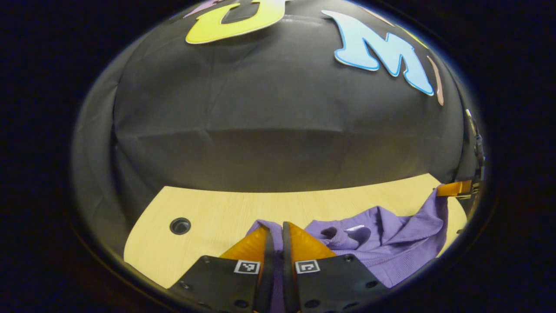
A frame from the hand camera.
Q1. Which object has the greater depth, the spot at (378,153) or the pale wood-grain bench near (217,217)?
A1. That's the spot at (378,153).

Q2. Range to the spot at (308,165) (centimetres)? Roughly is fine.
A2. Roughly 36 cm.

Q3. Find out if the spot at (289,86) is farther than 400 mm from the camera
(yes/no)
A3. no

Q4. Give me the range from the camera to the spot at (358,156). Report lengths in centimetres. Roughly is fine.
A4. Close to 34 cm.

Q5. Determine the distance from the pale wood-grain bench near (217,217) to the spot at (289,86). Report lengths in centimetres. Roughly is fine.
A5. About 37 cm apart.

